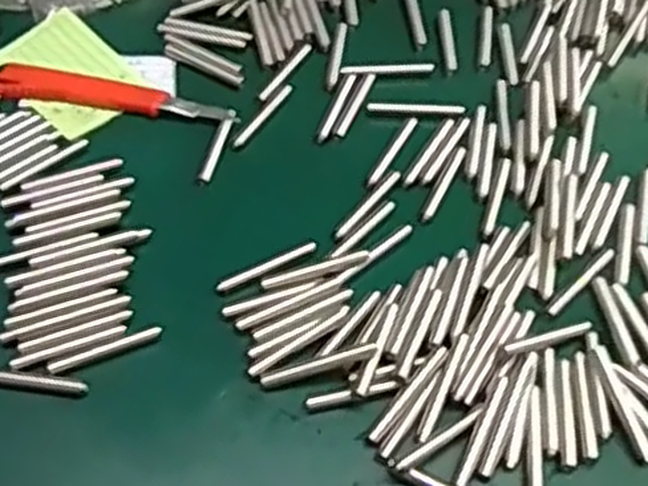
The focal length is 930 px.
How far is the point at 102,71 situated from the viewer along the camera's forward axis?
1.899 ft

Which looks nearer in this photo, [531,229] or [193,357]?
[193,357]

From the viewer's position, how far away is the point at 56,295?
0.466 meters

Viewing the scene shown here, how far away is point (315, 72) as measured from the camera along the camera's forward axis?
0.591 metres

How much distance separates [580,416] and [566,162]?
6.62 inches

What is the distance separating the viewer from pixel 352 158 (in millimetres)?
547

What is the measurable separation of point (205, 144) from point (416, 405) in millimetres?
206

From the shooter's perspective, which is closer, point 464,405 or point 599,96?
point 464,405

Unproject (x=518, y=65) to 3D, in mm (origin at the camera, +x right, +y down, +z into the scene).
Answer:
(121, -110, 602)

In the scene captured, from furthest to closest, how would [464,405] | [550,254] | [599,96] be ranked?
[599,96] > [550,254] > [464,405]

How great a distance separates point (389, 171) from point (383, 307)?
0.098 meters

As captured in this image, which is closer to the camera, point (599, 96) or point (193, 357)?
point (193, 357)

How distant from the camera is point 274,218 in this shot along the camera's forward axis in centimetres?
51.0

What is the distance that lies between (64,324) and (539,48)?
1.146 ft

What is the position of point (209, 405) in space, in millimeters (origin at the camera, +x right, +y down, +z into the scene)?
(-57, 80, 450)

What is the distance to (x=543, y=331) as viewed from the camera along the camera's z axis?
1.553ft

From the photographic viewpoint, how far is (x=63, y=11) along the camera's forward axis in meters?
0.611

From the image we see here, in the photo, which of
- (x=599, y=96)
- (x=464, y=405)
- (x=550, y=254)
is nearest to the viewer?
(x=464, y=405)

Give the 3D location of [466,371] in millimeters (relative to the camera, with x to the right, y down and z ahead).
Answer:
(68, 62, 452)

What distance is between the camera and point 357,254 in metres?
0.493

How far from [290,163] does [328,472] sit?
0.191 metres

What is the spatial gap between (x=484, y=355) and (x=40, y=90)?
309mm

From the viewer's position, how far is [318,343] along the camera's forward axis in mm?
463
